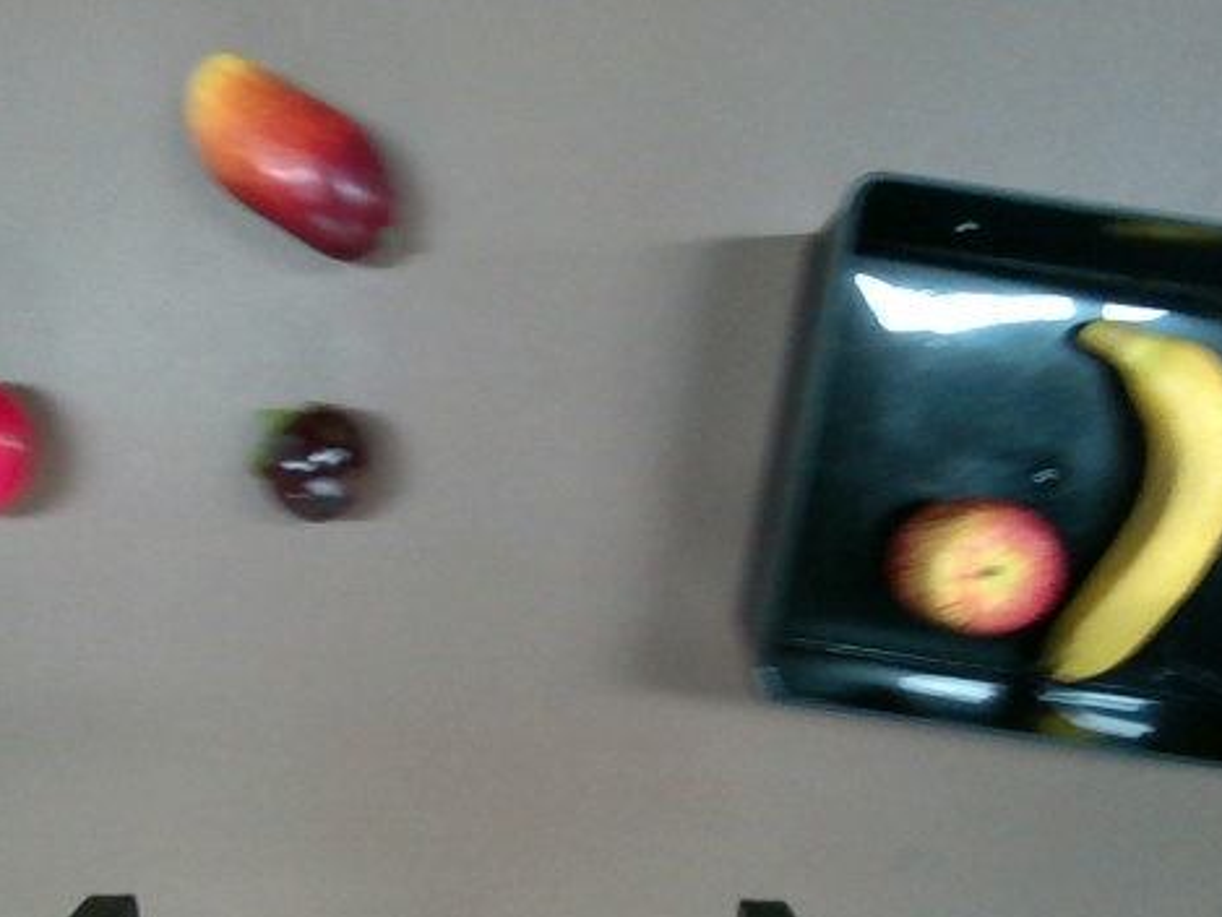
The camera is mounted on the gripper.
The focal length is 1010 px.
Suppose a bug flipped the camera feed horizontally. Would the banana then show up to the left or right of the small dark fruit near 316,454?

left

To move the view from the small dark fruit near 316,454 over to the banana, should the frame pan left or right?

right

